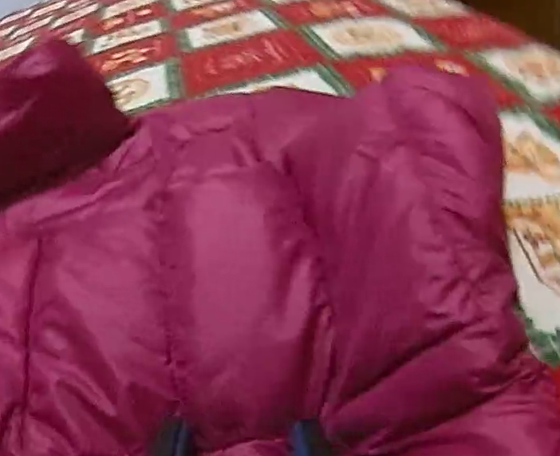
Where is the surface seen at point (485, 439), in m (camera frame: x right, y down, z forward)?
(0.045, 0.043, 0.091)

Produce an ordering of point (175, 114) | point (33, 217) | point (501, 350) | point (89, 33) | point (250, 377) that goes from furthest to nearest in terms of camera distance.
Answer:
point (89, 33) > point (175, 114) > point (33, 217) > point (250, 377) > point (501, 350)

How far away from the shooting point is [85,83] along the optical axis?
21.4 centimetres

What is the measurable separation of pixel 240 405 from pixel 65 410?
1.95 inches

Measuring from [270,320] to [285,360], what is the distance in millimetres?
12

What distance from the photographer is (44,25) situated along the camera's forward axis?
704mm

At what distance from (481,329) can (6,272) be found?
163mm

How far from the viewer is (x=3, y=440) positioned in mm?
115

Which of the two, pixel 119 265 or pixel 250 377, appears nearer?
pixel 250 377

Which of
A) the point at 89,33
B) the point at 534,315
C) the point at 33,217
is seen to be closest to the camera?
the point at 534,315

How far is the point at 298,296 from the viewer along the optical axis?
134mm

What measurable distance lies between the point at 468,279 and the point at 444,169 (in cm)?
3.4

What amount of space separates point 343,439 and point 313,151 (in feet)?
0.312

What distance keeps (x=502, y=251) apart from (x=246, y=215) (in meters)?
0.082

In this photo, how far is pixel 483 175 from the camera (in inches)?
5.10

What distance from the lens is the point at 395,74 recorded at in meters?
0.161

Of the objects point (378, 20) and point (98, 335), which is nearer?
point (98, 335)

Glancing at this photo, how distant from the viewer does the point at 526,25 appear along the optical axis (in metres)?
1.923

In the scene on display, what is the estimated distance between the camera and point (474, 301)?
4.22 inches

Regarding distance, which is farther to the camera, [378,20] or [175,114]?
[378,20]

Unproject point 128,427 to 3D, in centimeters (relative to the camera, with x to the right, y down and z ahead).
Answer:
(-4.0, 5.2, 11.8)

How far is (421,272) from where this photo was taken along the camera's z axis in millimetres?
115

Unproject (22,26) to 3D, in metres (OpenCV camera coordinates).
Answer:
(-0.463, -0.400, 0.778)
